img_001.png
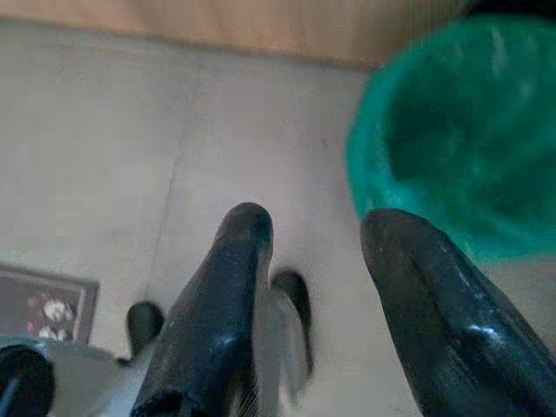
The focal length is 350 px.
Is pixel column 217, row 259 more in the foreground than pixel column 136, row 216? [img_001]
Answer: Yes
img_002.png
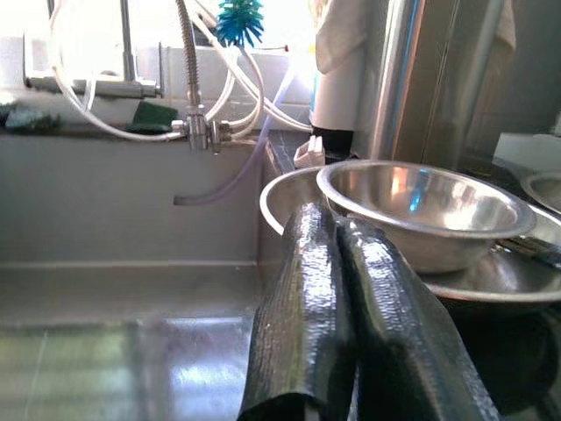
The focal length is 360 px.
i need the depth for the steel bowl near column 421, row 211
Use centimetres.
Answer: Roughly 24.0 centimeters
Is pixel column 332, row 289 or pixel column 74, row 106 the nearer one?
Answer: Pixel column 332, row 289
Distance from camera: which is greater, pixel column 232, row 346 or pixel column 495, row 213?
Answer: Pixel column 495, row 213
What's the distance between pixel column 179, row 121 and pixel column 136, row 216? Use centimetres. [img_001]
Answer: Roughly 20.1 centimeters
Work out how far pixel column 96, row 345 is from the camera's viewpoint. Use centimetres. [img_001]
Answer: Roughly 64.9 centimeters
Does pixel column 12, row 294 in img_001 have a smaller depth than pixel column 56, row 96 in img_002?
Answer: No
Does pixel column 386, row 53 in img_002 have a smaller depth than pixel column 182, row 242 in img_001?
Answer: Yes
